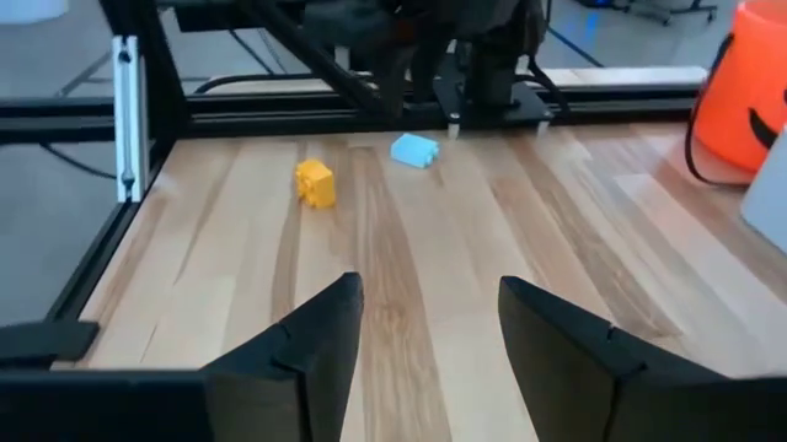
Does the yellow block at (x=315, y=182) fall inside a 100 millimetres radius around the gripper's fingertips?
no
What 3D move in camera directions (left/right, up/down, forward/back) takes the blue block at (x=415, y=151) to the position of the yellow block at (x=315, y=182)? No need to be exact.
87 millimetres to the left; 38 millimetres down; 67 millimetres back
